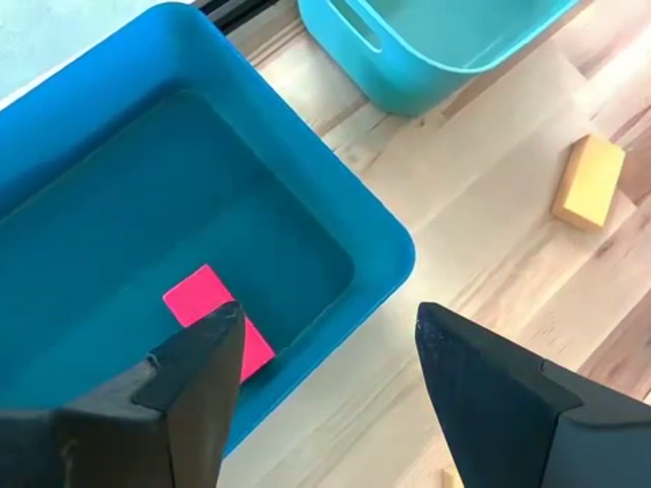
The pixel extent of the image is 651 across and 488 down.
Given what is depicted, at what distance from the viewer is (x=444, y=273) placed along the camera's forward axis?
287mm

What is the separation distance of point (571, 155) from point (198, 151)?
0.258 meters

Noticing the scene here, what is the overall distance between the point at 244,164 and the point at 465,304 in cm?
16.6

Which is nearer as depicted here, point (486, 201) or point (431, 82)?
point (431, 82)

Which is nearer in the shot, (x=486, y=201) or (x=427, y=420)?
(x=427, y=420)

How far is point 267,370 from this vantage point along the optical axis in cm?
24.8

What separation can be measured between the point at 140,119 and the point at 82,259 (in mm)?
93

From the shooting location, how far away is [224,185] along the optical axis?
0.270 metres

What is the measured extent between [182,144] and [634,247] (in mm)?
314

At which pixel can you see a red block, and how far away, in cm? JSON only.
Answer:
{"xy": [197, 292], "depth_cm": 22.7}

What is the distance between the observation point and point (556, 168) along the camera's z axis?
0.317 meters

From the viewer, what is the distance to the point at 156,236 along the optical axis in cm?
25.7

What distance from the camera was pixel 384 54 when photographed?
0.239m

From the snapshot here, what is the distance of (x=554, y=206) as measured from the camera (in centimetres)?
31.0

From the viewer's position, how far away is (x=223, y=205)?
268 mm

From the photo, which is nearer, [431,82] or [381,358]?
[431,82]

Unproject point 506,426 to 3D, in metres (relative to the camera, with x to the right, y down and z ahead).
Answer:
(0.029, 0.029, 0.071)

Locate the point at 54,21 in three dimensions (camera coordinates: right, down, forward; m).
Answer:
(-0.741, -0.611, 1.152)
